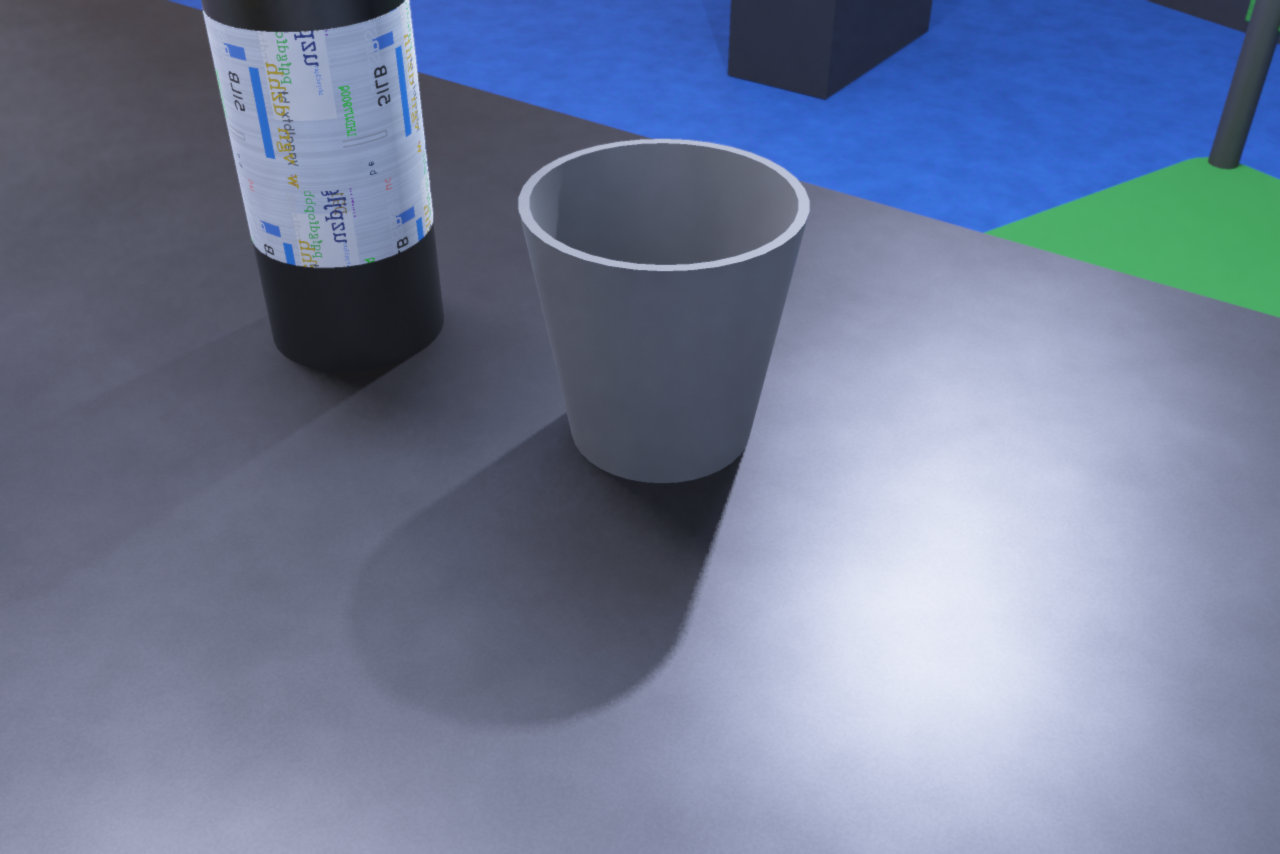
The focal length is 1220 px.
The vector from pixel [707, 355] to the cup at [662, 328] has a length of 0.7 inches.
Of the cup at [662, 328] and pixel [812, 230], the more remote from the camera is pixel [812, 230].
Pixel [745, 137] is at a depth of 92.8 inches.
